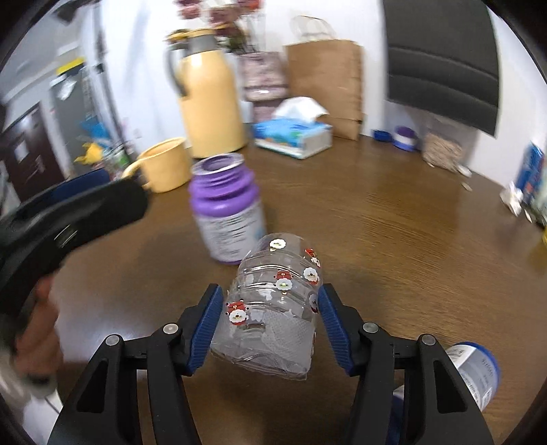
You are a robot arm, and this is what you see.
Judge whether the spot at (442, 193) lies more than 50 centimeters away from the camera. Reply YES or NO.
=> NO
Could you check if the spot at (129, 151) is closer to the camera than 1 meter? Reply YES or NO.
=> NO
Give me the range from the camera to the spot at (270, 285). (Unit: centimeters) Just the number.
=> 11.2
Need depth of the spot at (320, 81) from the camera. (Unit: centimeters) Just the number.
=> 41.4
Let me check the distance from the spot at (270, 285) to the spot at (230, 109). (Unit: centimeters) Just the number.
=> 41.3
